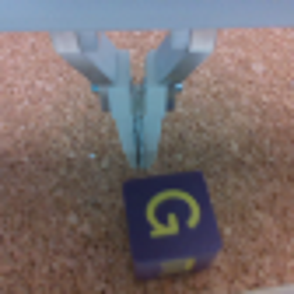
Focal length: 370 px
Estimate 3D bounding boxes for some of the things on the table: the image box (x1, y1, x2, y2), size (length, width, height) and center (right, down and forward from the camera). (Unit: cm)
purple letter block: [122, 172, 220, 276], [3.5, 3.4, 3.5], [0.9, 3.6, 16.0] cm

